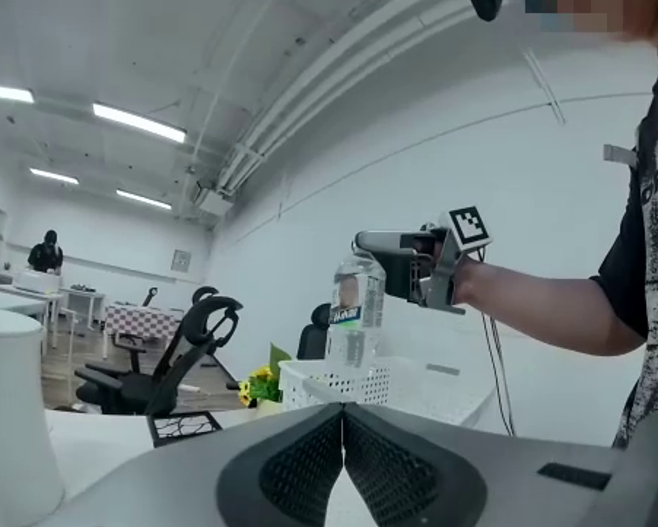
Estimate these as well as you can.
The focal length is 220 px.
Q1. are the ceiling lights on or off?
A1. on

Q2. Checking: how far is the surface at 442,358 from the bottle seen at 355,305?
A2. 81 centimeters

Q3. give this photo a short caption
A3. lifting a bottle with a handheld gripper

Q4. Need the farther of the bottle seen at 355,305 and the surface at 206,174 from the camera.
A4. the surface at 206,174

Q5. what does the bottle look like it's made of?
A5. clear plastic

